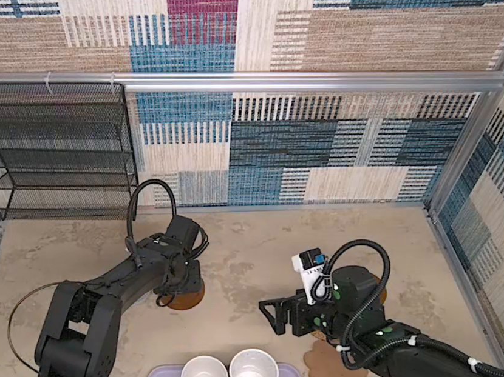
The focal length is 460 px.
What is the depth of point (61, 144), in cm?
110.6
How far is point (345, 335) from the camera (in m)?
0.687
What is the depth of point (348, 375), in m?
0.928
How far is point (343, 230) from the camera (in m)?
1.185
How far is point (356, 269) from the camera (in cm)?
72.4
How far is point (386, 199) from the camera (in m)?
1.260
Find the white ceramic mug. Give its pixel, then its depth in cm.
(254, 371), 91.3 cm
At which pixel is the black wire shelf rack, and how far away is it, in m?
(38, 151), 1.121 m
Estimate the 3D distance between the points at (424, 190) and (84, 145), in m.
0.895
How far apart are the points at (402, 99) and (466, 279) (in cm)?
46.6
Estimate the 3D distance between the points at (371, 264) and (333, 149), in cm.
29.9
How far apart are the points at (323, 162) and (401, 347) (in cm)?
65.5
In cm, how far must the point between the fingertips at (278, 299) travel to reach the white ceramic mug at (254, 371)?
15.4
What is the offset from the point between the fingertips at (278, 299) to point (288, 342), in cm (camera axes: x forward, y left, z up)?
8.1, -3.5, -10.1
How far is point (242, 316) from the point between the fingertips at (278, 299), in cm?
15.3
